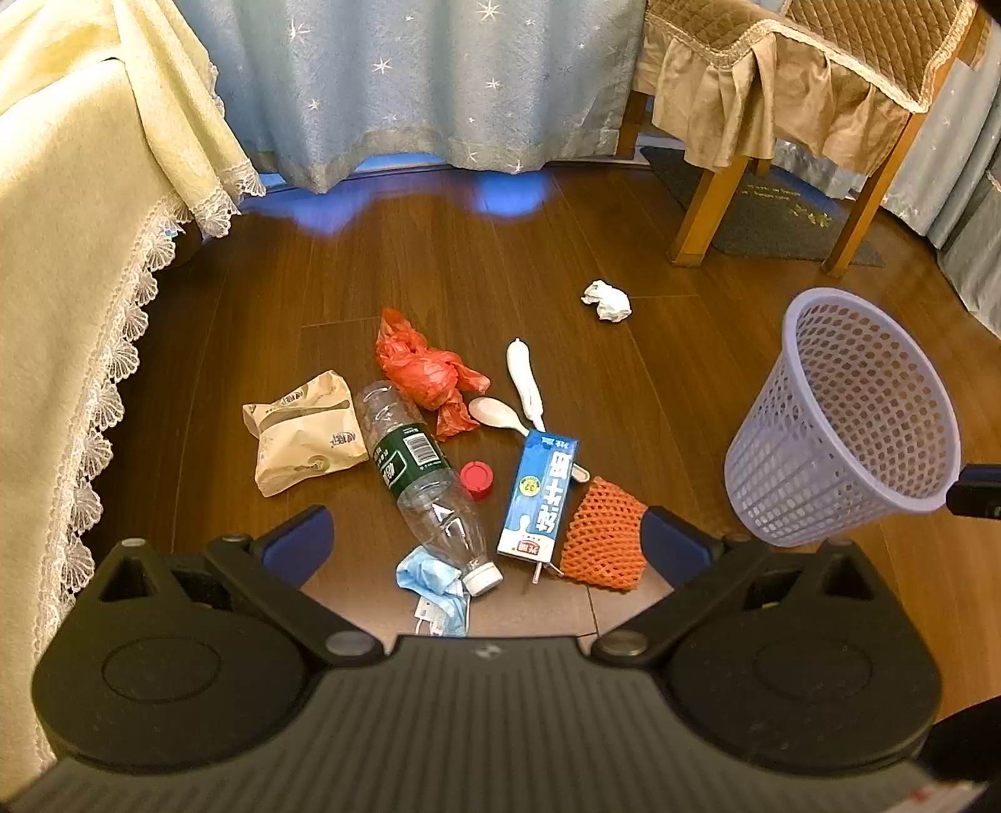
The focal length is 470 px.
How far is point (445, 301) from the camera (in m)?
0.604
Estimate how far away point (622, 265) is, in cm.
66.3
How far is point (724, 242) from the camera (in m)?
0.722
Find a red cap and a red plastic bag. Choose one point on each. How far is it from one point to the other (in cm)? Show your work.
Red cap: pixel (477, 480), depth ≈ 45.3 cm
Red plastic bag: pixel (426, 369), depth ≈ 47.9 cm
Offset in the image plane ≈ 12.2 cm
Depth offset = 47.9 - 45.3 = 2.6 cm
Total distance = √(offset in the image plane² + depth offset²) = √(12.2² + 2.6²) = 12.5 cm
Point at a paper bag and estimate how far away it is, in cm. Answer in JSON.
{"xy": [307, 432], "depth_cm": 43.6}
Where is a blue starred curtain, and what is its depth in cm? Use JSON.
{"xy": [407, 82], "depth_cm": 57.5}
